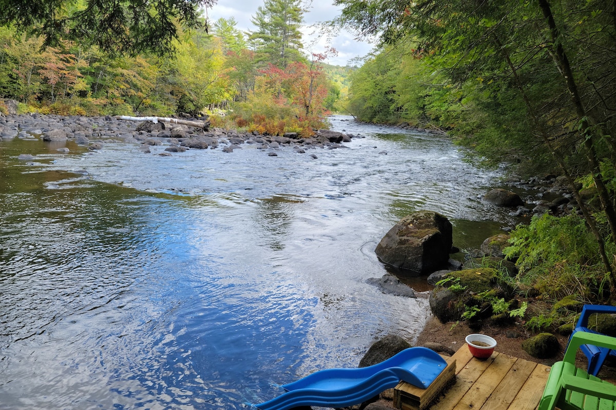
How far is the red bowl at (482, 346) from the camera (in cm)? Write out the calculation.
Edge pixels: (465, 341), (496, 341)
Physical size ≈ 21.9 cm
Size in pixels = 496 − 465 = 31 px
Focal length ≈ 390 px
Distance from the camera = focal length × physical size / size in pixels = 390 × 21.9 / 31 = 275.5 cm
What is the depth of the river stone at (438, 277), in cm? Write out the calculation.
Edge pixels: (429, 284), (448, 269)
Physical size ≈ 33.2 cm
Size in pixels = √((448 − 429)² + (284 − 269)²) = 24 px
Distance from the camera = focal length × physical size / size in pixels = 390 × 33.2 / 24 = 539.5 cm
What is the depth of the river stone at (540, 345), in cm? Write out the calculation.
Edge pixels: (521, 345), (560, 345)
Physical size ≈ 32.8 cm
Size in pixels = 560 − 521 = 39 px
Distance from the camera = focal length × physical size / size in pixels = 390 × 32.8 / 39 = 328.0 cm
